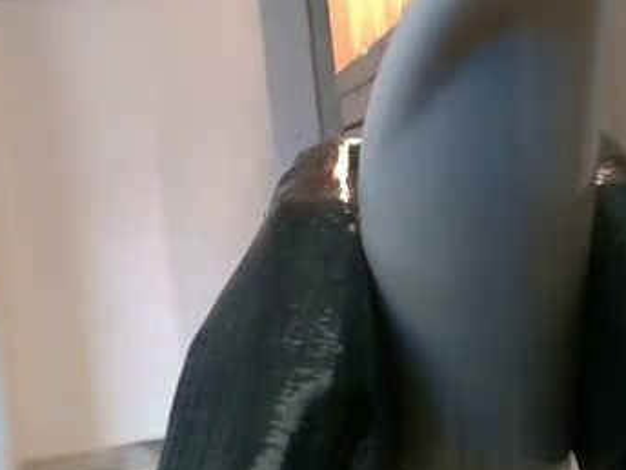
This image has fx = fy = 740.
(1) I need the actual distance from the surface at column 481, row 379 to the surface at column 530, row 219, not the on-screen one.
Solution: approx 1.7 cm
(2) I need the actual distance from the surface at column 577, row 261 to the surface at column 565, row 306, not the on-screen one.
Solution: approx 0.4 cm
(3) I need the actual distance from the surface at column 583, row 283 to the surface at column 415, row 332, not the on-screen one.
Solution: approx 1.5 cm
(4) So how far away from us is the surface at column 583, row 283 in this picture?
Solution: The camera is 6.3 cm from the surface at column 583, row 283.
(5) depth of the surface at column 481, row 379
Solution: Approximately 6.6 cm.
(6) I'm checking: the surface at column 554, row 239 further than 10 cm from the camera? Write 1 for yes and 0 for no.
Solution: 0
